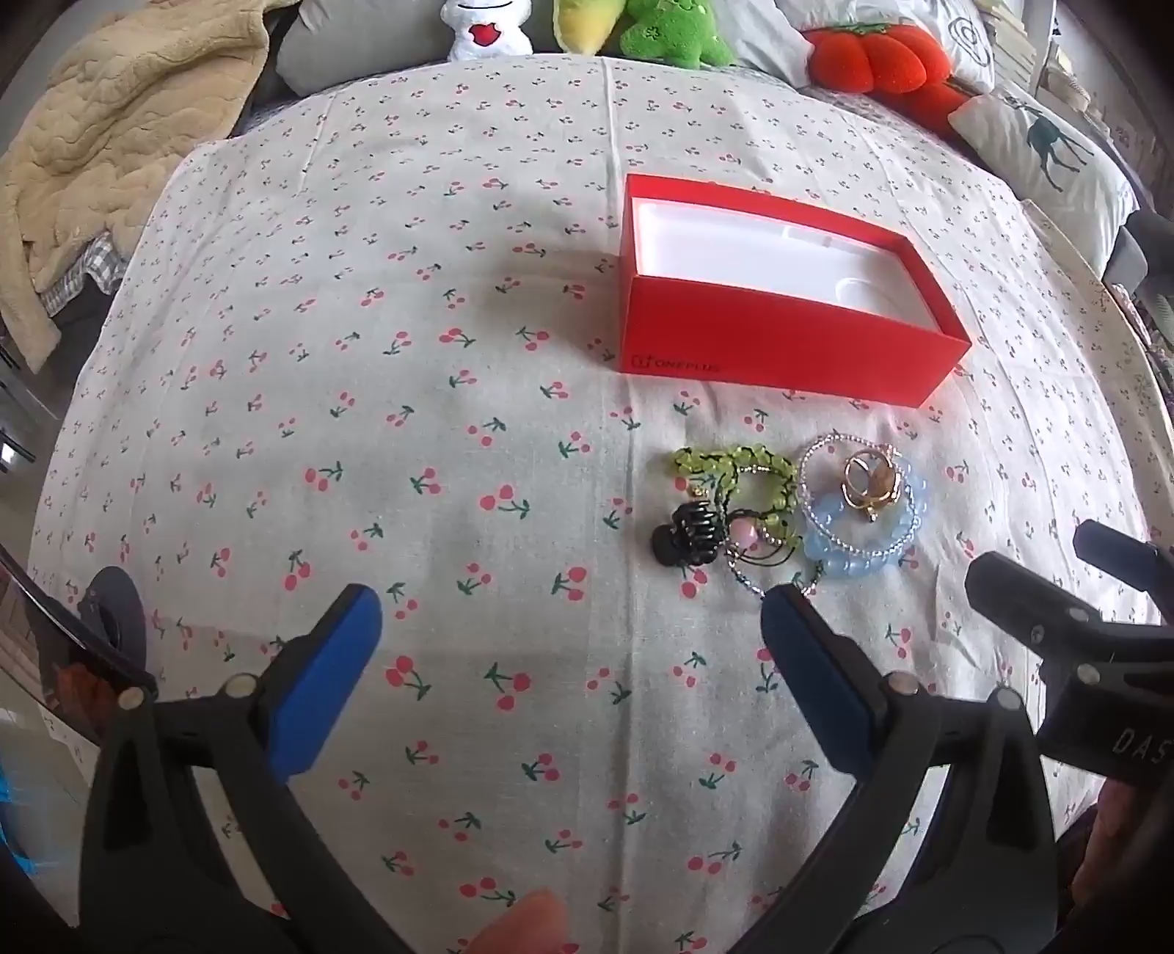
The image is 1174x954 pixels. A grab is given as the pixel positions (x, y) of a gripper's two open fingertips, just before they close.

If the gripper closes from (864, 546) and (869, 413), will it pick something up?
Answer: No

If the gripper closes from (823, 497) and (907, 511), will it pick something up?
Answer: Yes

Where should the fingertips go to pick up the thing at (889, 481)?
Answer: [[840, 435], [901, 525]]

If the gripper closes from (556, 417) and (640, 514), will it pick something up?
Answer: No

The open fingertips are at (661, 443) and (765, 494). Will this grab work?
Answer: No

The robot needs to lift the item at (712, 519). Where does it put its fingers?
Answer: [[663, 473], [750, 577]]

